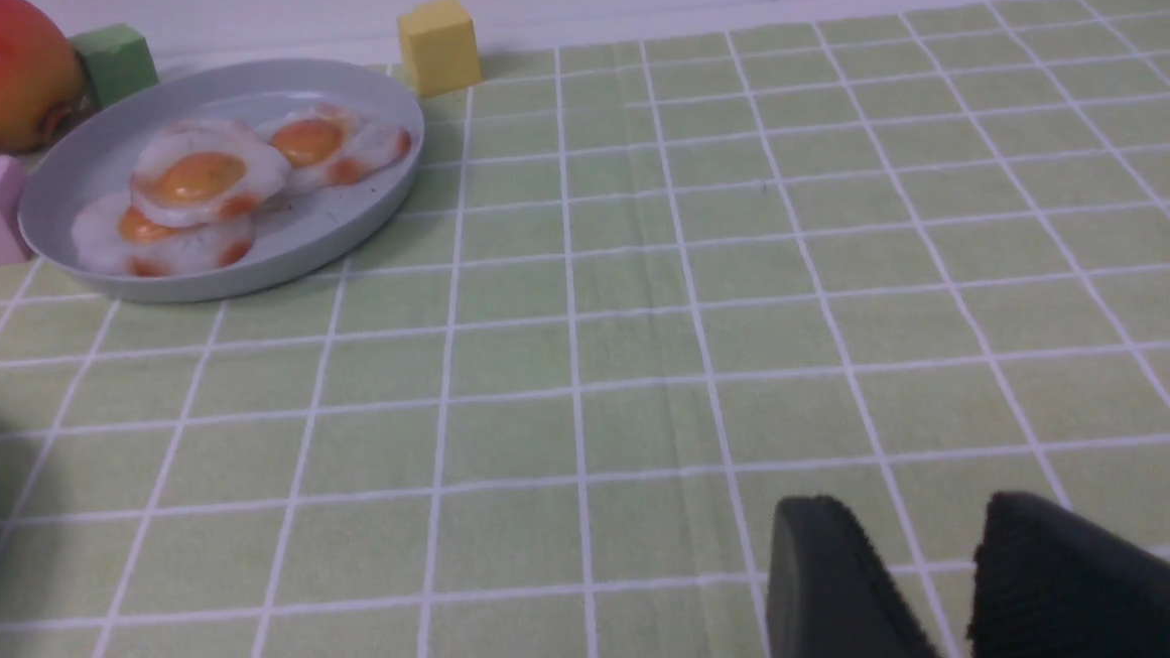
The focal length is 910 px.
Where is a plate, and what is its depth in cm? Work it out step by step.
Pixel: (307, 233)
Edge pixels: (22, 230), (424, 135)
Size in the image = sqrt((424 - 22)^2 + (230 - 135)^2) = 413 px
Real size ≈ 18.3 cm
Distance = focal length * real size / size in the image = 910 * 18.3 / 413 = 40.3 cm
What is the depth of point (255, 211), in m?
0.422
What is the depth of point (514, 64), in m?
0.516
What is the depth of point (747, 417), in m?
0.309
